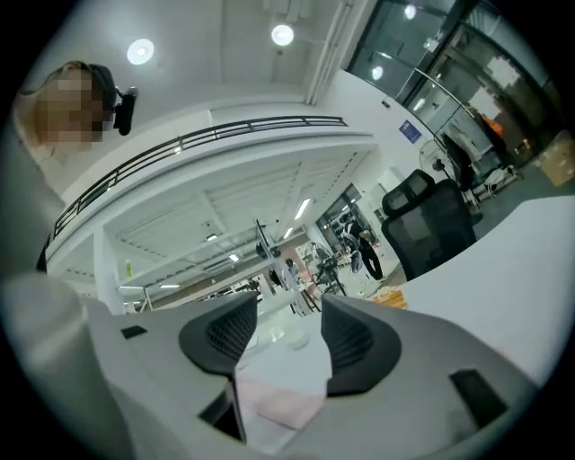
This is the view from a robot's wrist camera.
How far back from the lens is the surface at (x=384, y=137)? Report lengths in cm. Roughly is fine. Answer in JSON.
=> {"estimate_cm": 248}
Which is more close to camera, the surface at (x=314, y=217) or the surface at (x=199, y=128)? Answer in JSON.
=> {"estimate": "surface at (x=199, y=128)"}
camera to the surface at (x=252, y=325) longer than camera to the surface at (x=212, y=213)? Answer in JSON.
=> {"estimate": false}
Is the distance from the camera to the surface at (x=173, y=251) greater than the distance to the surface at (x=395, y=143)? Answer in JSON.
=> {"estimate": true}
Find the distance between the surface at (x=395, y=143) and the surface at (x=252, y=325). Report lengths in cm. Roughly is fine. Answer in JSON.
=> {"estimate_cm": 388}
